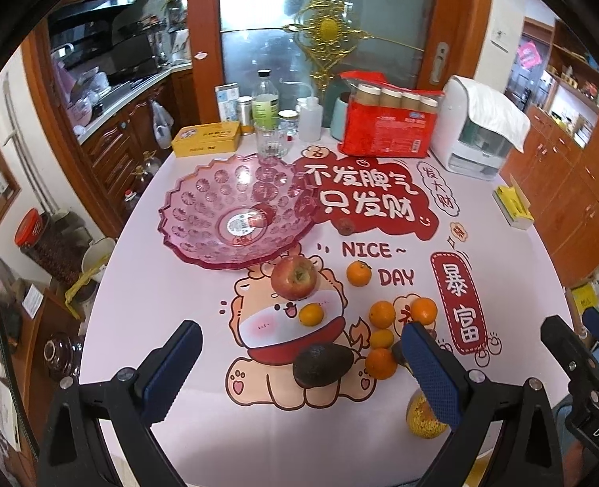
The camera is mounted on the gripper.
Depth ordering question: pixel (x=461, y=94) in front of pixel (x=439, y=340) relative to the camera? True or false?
False
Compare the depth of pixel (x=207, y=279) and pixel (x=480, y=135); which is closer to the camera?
Pixel (x=207, y=279)
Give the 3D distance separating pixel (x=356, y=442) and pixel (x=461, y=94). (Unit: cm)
78 cm
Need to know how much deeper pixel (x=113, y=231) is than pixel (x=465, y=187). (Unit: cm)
54 cm
